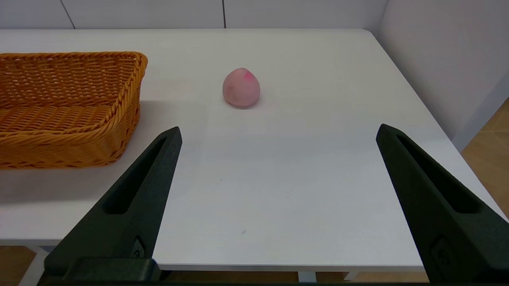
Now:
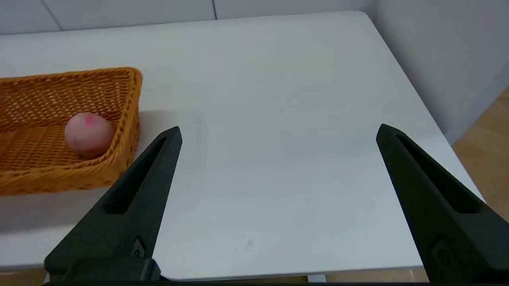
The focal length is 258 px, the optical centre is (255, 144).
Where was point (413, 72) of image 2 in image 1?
[418, 83]
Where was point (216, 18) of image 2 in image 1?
[224, 27]
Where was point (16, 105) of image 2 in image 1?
[16, 82]
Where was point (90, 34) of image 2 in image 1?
[101, 33]
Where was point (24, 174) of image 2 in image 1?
[10, 135]
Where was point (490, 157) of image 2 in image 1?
[492, 191]
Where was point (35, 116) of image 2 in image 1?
[33, 95]
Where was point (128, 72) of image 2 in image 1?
[133, 56]
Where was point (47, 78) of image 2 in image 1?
[51, 56]
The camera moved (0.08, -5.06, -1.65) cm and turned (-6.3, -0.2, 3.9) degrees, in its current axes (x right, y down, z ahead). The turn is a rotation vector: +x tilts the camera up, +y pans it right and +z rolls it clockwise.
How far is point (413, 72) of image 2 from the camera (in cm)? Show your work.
Same point in image 1: (418, 83)
Lens distortion: small
With the camera's turn undone = (418, 83) rotated by (6.3, 0.2, -3.9) degrees = (419, 40)
Shift in y = 40 - 72 = -32 px
Pixels from centre = 40 - 144 = -104 px
Depth = (focal length × move down - pixels from centre × move ahead) / shift = (258 × (-5.06) - (-104) × (-1.65)) / (-32) = (-1305.48 - 171.6) / (-32) = -1477.08 / (-32) = 46.2 cm
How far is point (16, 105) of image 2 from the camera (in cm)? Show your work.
Same point in image 1: (16, 82)
Lens distortion: small
With the camera's turn undone = (16, 82) rotated by (6.3, 0.2, -3.9) degrees = (6, 68)
Shift in y = 68 - 105 = -37 px
Pixels from centre = 68 - 144 = -76 px
Depth = (focal length × move down - pixels from centre × move ahead) / shift = (258 × (-5.06) - (-76) × (-1.65)) / (-37) = (-1305.48 - 125.4) / (-37) = -1430.88 / (-37) = 38.7 cm
